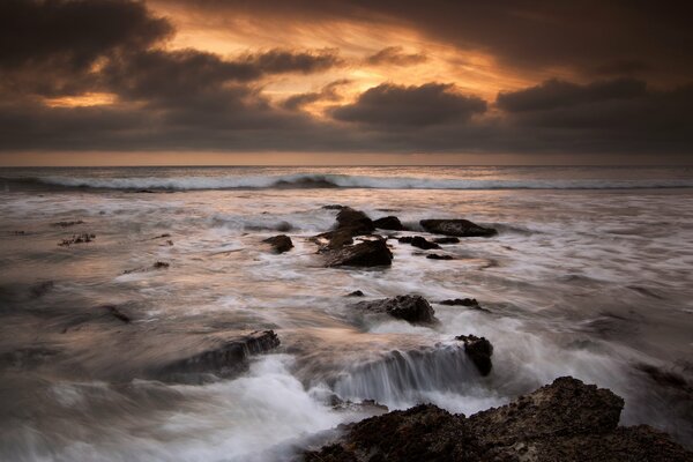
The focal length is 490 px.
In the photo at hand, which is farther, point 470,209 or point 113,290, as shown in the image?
point 470,209

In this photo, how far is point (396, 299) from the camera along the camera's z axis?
4.99 m

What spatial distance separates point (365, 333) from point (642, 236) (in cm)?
981

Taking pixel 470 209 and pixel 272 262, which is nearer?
pixel 272 262

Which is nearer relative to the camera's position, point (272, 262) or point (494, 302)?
point (494, 302)

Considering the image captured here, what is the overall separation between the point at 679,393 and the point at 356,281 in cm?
401

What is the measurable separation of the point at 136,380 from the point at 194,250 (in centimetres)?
597

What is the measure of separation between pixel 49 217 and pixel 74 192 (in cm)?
1583

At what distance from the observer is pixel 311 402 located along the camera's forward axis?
10.8 feet

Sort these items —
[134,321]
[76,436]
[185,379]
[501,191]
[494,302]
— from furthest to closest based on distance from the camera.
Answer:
1. [501,191]
2. [494,302]
3. [134,321]
4. [185,379]
5. [76,436]

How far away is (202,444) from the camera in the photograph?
279 cm

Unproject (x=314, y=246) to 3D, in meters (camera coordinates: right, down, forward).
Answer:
(-0.64, 0.31, 9.72)

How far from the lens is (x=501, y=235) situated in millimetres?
12047

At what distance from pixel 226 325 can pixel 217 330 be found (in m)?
0.25

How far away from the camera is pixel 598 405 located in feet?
8.02

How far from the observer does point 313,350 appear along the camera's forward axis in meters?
4.12

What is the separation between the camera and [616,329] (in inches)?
198

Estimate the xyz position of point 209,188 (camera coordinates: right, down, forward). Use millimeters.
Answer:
(-9656, -2974, 34250)

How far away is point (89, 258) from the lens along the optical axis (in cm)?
837

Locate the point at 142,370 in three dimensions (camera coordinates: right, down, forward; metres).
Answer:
(-1.59, 1.09, 3.79)

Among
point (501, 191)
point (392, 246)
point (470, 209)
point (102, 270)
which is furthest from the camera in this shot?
point (501, 191)

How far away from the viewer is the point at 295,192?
98.5 ft

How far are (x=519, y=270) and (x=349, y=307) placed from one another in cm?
361
